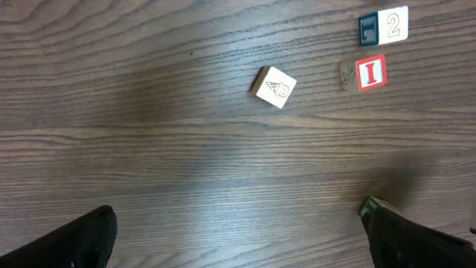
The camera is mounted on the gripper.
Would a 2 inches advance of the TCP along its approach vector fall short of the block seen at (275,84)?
yep
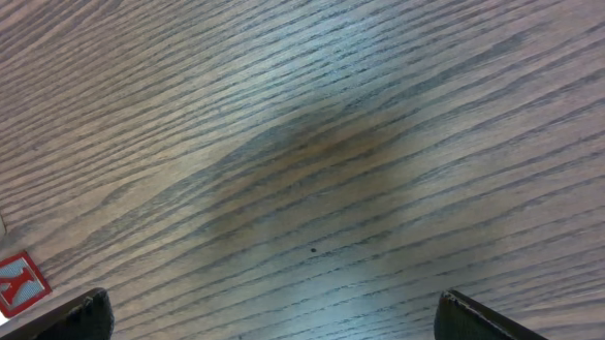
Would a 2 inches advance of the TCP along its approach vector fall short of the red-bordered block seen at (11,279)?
yep
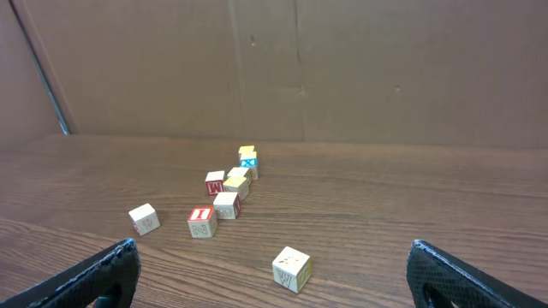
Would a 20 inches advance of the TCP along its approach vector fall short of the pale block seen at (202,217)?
nope
